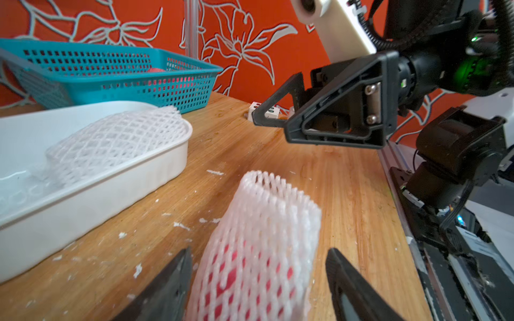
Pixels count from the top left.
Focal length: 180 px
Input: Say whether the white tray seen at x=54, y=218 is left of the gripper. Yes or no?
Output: Yes.
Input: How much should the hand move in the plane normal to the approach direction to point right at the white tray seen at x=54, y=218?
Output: 16.6 cm left, 2.0 cm down.
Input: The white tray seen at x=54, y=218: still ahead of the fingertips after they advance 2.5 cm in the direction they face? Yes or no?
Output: Yes.
